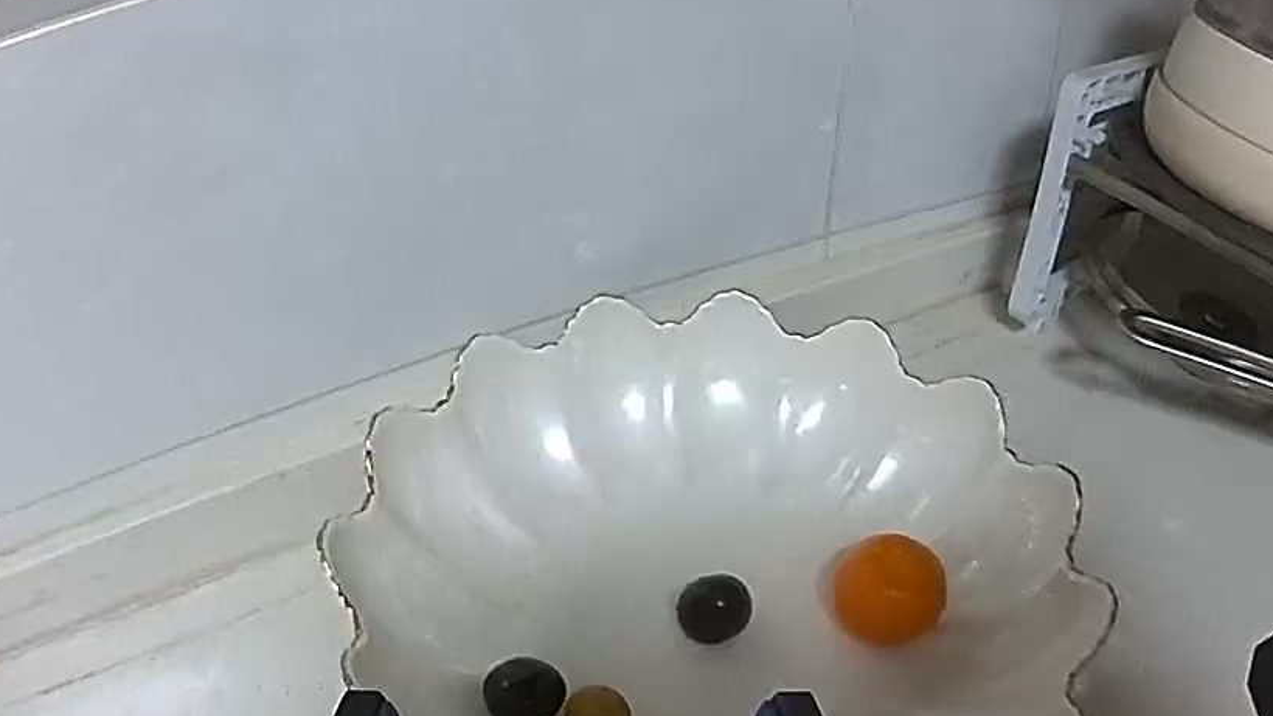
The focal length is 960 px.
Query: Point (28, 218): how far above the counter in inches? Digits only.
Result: 7.2
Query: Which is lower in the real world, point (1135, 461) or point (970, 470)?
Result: point (1135, 461)
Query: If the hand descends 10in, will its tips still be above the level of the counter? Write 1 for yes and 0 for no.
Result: 0
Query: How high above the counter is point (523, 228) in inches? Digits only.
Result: 4.5
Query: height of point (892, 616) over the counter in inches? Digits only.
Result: 1.2
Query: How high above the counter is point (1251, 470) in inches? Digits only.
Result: 0.0
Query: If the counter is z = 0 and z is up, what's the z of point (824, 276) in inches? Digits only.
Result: 1.8
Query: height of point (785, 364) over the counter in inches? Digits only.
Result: 2.1
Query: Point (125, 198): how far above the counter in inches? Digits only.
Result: 7.0
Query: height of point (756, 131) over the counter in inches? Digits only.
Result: 5.3
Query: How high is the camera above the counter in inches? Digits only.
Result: 12.2
